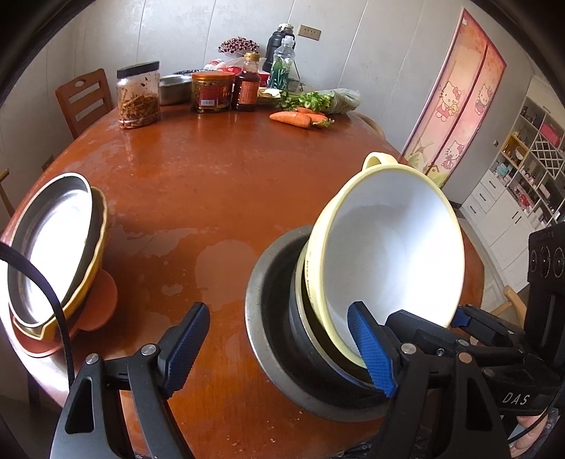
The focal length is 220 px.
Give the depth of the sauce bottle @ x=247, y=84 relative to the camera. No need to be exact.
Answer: 15 inches
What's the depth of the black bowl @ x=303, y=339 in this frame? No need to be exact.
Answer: 4 inches
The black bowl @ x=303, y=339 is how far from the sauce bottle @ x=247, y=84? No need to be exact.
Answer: 20 inches
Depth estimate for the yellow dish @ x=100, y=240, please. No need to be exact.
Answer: 4 inches
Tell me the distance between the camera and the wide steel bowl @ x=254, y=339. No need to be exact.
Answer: 4 inches
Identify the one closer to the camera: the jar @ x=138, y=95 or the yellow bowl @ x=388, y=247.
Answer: the yellow bowl
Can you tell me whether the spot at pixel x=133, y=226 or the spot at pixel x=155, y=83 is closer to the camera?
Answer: the spot at pixel x=133, y=226
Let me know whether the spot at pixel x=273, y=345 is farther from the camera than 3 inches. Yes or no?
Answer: yes
